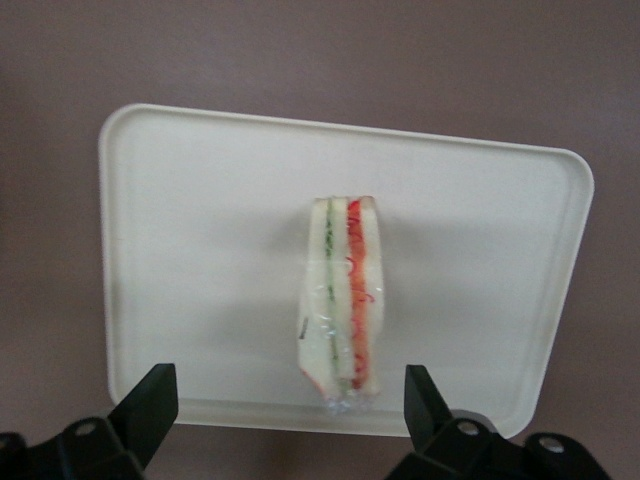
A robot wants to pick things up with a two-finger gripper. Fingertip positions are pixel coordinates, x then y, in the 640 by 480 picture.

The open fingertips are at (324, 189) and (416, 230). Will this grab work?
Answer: No

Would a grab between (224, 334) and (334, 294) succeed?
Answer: No

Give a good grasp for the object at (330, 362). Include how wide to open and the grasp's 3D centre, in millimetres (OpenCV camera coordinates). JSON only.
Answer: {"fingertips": [[286, 297], [392, 303]], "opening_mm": 78, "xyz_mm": [13, 41, 286]}

